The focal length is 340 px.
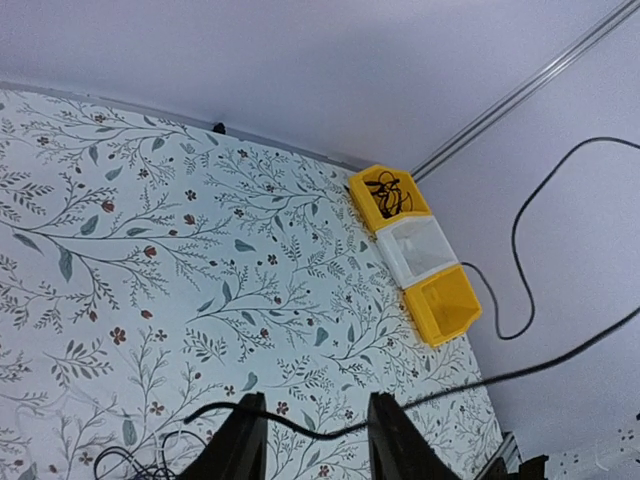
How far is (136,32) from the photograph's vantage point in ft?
1.170

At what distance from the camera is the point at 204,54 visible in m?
0.430

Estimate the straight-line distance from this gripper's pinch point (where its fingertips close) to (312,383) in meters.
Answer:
0.335

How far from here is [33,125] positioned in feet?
1.013

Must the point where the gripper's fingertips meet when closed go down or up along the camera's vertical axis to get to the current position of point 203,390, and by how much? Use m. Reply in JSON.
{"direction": "down", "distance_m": 0.107}

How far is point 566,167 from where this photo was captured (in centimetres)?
62.9

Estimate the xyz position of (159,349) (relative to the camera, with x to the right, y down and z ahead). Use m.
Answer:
(-0.158, 0.115, 0.305)

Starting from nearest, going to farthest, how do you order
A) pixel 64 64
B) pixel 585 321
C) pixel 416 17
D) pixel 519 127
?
1. pixel 64 64
2. pixel 416 17
3. pixel 585 321
4. pixel 519 127

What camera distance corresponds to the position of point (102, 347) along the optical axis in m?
0.267

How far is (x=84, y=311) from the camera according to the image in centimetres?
27.1

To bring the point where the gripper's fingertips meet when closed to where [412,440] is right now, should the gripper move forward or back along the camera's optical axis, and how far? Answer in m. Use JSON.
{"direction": "back", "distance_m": 0.028}

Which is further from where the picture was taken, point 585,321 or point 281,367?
point 585,321

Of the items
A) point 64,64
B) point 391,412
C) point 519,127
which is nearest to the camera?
point 391,412

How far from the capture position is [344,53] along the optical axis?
1.663 ft

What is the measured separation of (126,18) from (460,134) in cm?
78.3

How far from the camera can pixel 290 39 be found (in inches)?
17.93

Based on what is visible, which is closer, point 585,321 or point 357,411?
point 357,411

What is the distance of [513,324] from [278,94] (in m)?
0.717

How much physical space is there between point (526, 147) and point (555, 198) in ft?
0.478

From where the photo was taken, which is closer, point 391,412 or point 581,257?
point 391,412

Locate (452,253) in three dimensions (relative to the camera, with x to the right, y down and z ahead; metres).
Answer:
(0.293, 0.040, 0.698)

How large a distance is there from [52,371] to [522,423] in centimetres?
91.3

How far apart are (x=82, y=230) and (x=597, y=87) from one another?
1004mm

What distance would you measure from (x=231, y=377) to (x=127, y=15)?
46.3 centimetres

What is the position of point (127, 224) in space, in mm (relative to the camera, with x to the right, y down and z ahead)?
(-216, -12, 349)

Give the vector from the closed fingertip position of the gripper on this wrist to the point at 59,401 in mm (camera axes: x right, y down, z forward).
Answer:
(-224, 93, 120)

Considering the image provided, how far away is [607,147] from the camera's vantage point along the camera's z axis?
553 millimetres
